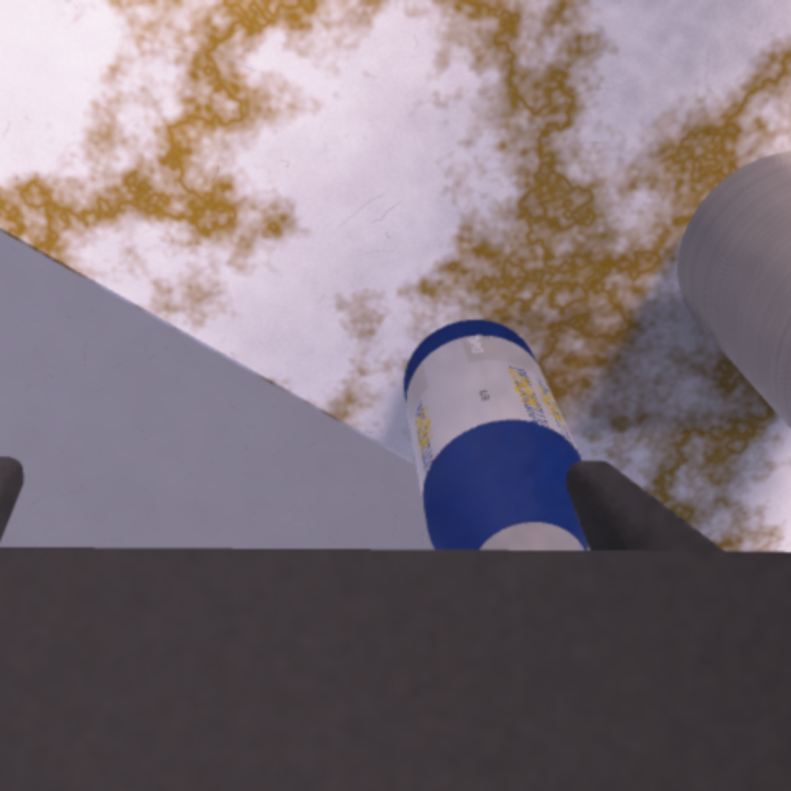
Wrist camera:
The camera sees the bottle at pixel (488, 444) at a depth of 11.3 inches.
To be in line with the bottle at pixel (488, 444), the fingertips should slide 2.0 inches right.
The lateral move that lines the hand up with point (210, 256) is 1.2 inches left.
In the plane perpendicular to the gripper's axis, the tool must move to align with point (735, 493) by 6.5 inches right and 5.3 inches down.
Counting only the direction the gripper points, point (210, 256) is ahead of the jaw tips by 8.8 inches.
